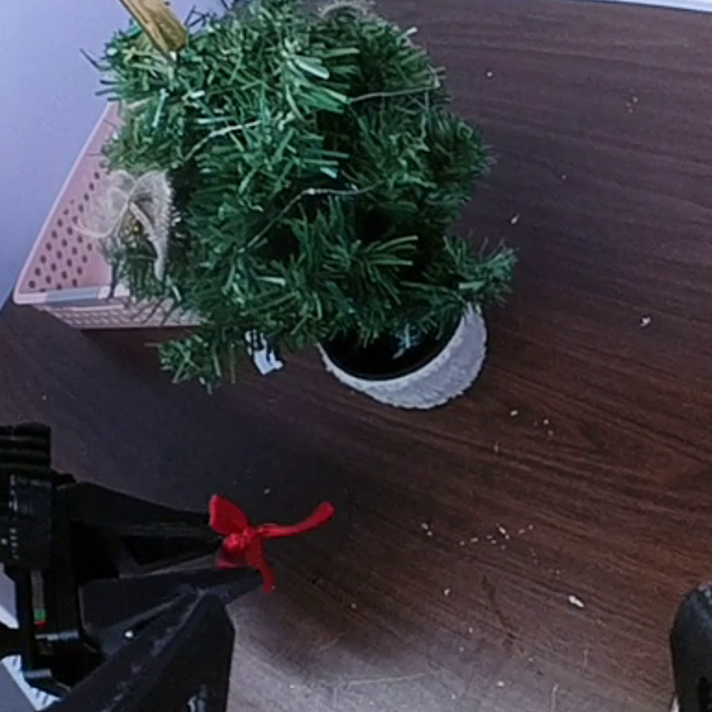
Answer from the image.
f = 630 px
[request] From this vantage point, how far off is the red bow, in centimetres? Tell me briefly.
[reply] The red bow sits about 25.0 cm away.
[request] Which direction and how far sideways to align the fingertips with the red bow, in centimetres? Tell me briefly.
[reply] Maybe 8.8 cm left.
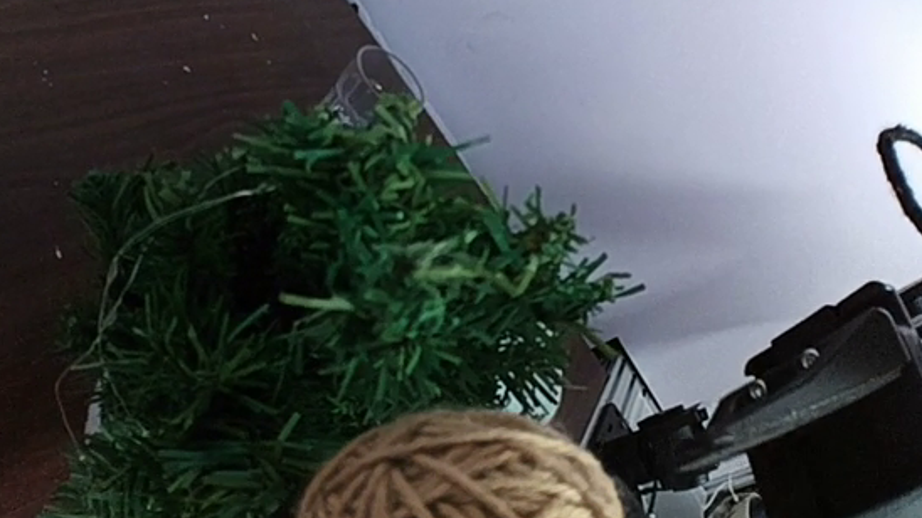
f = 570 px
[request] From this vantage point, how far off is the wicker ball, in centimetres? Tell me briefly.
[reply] The wicker ball sits about 6.3 cm away.
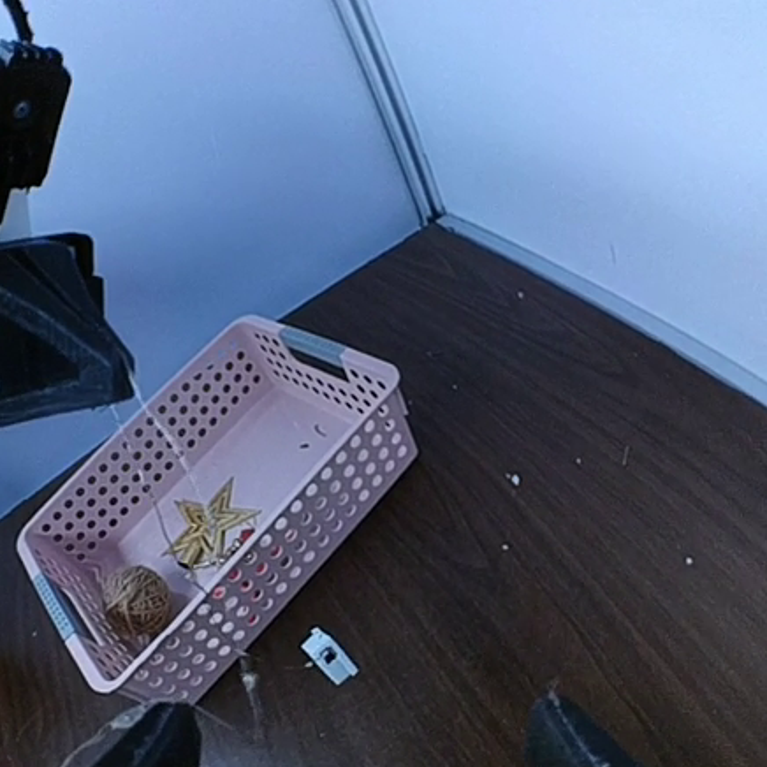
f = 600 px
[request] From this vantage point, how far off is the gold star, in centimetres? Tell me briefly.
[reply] The gold star sits about 47.8 cm away.
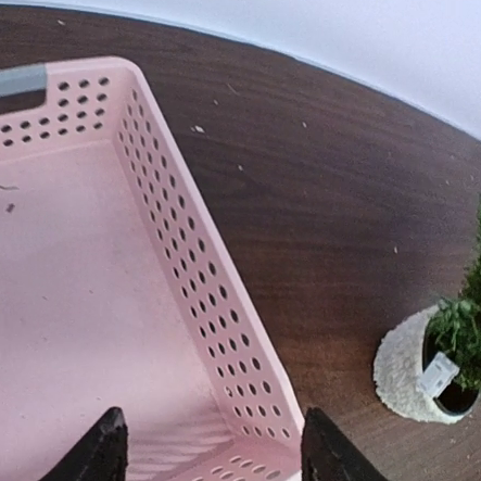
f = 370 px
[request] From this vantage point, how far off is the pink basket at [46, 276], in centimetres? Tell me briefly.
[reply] The pink basket sits about 23.9 cm away.
